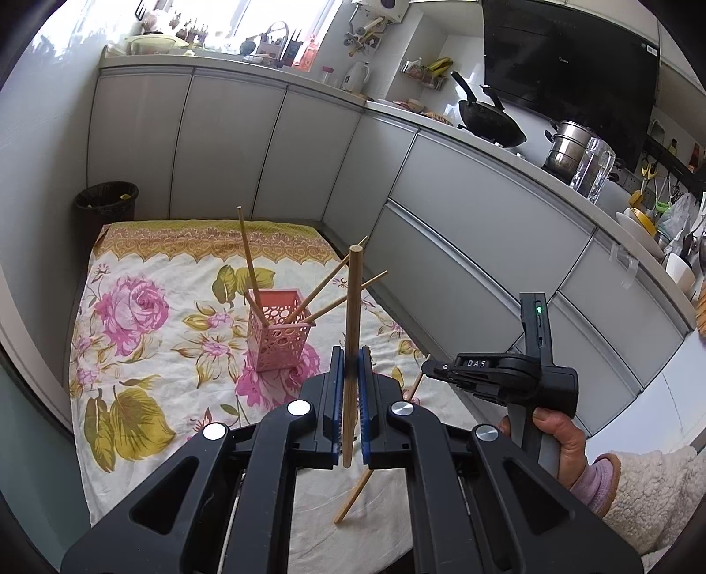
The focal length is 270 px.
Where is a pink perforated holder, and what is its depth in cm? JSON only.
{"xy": [276, 345], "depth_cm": 35.6}
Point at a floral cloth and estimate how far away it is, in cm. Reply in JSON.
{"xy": [163, 361], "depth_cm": 31.3}
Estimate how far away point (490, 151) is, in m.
0.690
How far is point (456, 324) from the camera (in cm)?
89.3
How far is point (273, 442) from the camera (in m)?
0.060
